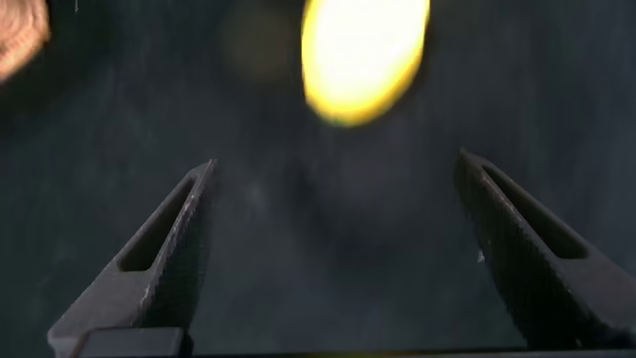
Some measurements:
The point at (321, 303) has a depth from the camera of 8 inches.
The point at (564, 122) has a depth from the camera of 9 inches.
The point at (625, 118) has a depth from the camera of 9 inches.
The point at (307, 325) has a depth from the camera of 8 inches.
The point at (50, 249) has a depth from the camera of 7 inches.
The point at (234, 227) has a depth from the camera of 7 inches.
